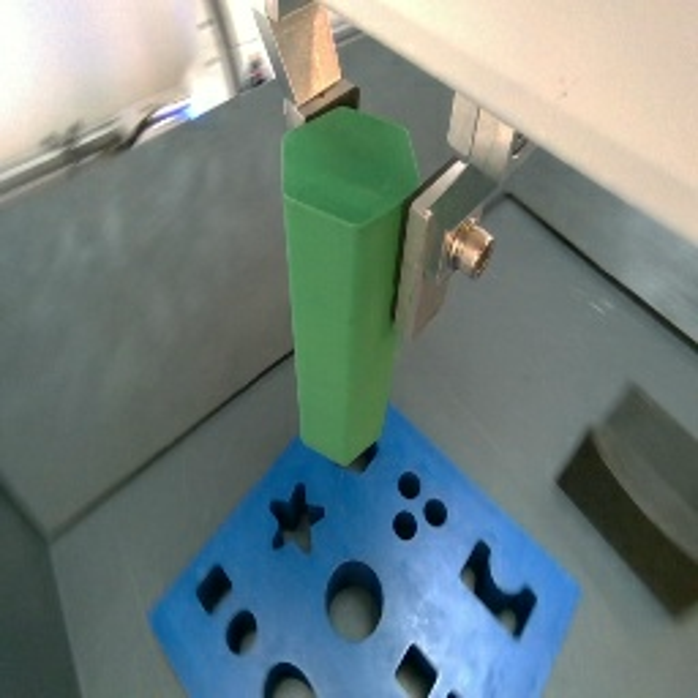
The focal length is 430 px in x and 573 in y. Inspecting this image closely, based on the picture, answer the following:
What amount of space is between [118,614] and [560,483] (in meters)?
0.405

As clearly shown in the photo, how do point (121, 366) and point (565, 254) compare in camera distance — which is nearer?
point (121, 366)

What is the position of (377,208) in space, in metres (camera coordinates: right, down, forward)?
(0.009, -0.028, 0.109)

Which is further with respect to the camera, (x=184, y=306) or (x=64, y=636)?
(x=184, y=306)

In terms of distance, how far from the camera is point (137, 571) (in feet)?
1.229

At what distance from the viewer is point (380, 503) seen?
34.8 cm

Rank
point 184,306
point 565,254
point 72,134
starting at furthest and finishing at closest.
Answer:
1. point 72,134
2. point 565,254
3. point 184,306

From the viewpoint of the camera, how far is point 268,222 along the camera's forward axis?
0.458 m

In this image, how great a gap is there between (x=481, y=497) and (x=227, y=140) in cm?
35.2

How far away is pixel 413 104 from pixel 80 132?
1.956 feet

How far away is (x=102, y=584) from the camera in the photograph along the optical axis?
370 millimetres

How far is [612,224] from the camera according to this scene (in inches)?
20.74

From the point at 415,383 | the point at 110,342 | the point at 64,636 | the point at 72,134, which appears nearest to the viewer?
the point at 64,636

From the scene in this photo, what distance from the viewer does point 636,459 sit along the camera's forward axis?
408 millimetres

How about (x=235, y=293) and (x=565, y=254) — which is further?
(x=565, y=254)

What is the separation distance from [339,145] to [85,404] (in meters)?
0.366

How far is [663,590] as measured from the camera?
13.61 inches

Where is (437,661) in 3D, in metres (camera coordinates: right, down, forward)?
(0.067, 0.160, 0.293)

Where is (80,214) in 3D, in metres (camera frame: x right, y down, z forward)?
(-0.235, -0.093, 0.381)

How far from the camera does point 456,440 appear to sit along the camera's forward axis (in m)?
0.431

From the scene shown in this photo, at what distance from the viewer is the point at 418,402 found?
0.453 meters

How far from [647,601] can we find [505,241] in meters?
0.347

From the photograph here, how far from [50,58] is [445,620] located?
2.771ft
